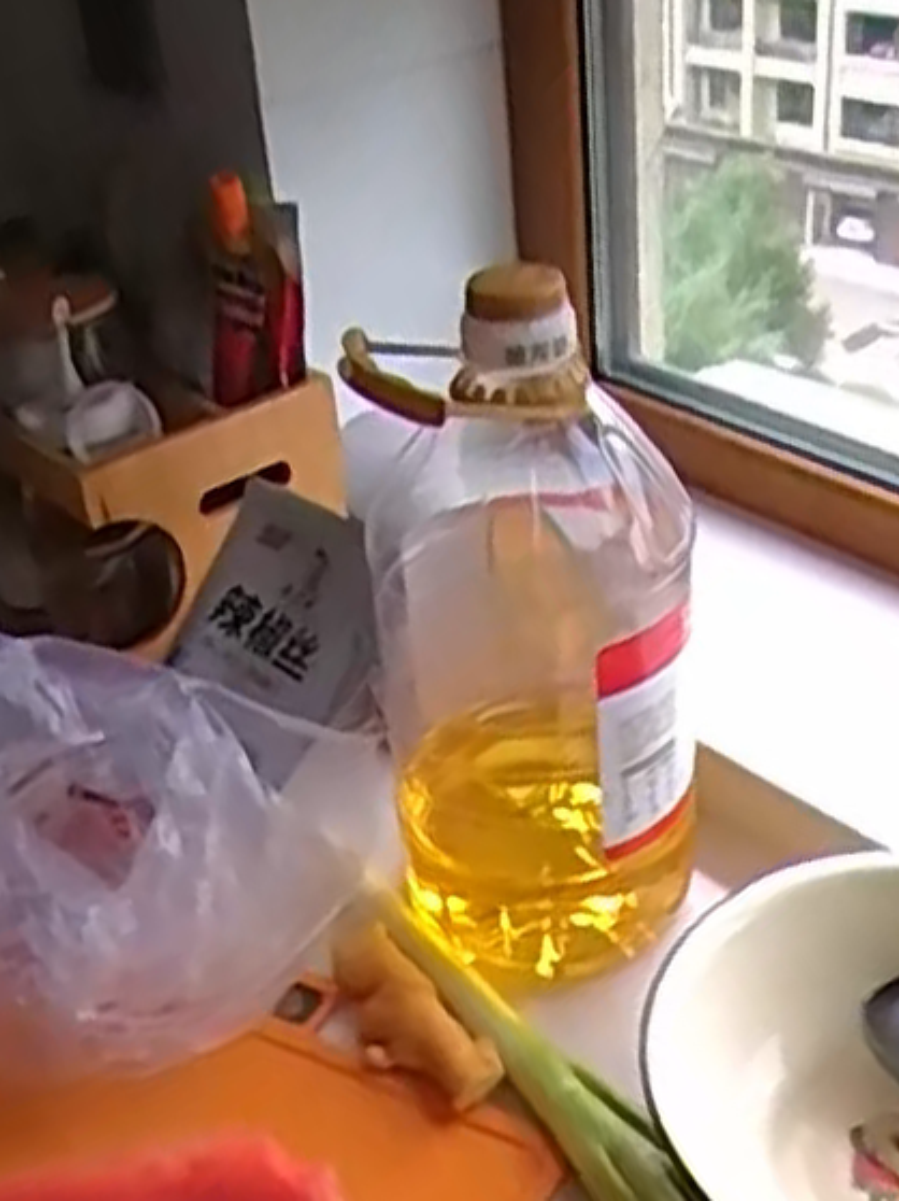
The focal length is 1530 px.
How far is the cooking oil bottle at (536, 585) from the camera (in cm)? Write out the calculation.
Opposite edges: (486, 265), (591, 974)
Actual size ≈ 32.9 cm
Size in pixels = √((591 - 486)² + (974 - 265)²) = 717 px
Distance = focal length × actual size / size in pixels = 1530 × 32.9 / 717 = 70.2 cm
